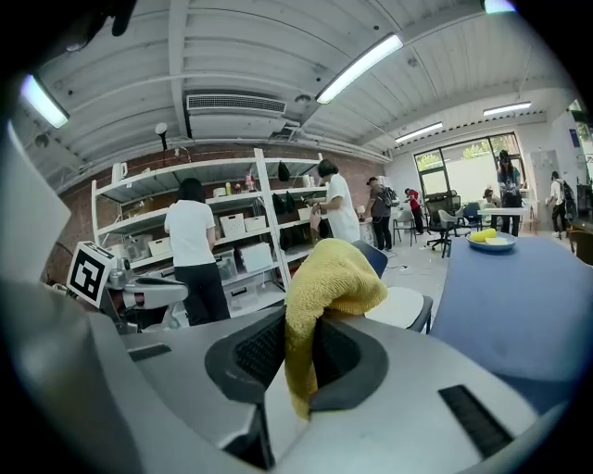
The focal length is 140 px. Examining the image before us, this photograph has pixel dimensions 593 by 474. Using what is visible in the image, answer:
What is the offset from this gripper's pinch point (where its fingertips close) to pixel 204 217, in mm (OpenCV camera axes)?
(-726, -211, 856)

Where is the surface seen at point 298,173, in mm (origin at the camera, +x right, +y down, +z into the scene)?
(3, -1143, 2370)

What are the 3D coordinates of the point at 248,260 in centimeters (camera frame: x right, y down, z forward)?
(-52.2, 24.4, 140.8)

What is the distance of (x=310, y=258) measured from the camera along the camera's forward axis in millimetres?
108

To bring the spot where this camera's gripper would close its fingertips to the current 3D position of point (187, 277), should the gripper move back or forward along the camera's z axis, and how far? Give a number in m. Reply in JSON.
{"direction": "forward", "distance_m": 0.770}

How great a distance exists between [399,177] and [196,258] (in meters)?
6.133

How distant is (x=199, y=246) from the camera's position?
0.940 meters

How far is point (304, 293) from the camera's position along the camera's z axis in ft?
0.294

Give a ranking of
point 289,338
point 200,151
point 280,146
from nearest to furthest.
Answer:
point 289,338, point 200,151, point 280,146

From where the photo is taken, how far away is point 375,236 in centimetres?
298.9

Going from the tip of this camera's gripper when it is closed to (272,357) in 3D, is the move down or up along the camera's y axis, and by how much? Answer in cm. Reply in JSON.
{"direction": "down", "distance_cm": 3.0}

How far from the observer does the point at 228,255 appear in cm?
135.0

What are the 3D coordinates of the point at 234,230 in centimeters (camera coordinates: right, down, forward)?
(-69.4, -7.0, 144.4)

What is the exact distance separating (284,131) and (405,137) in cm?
289.6

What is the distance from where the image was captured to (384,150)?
412.4 cm

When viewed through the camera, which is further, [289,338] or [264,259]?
[264,259]

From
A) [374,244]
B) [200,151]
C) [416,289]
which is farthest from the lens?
[374,244]

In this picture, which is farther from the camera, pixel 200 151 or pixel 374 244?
pixel 374 244

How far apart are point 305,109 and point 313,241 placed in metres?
2.331

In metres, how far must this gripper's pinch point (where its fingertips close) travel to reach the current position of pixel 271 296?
1.787

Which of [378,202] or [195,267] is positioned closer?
[195,267]

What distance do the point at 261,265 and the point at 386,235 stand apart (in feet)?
8.944

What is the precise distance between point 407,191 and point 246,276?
477.0 centimetres

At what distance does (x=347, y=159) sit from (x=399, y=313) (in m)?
3.955

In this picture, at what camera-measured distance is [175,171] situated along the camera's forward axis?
3.692 feet

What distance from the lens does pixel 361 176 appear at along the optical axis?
3792mm

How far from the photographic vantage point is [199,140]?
5.182 feet
